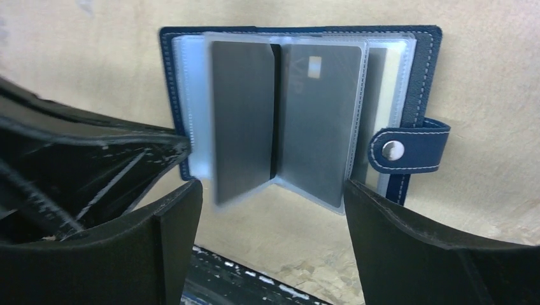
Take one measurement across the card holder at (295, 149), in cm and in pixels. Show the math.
True span ~ 14.3 cm
Edge pixels: (174, 120), (422, 119)
Span in the image = sqrt((422 - 174)**2 + (120 - 119)**2) = 248 px
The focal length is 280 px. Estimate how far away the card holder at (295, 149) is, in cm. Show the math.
Distance = focal length * true span / span in the image = 280 * 14.3 / 248 = 16.1 cm
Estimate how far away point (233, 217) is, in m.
0.226
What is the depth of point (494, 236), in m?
0.165
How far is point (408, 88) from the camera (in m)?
0.124
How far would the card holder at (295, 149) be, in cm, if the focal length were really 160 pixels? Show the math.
Distance = focal length * true span / span in the image = 160 * 14.3 / 248 = 9.2 cm
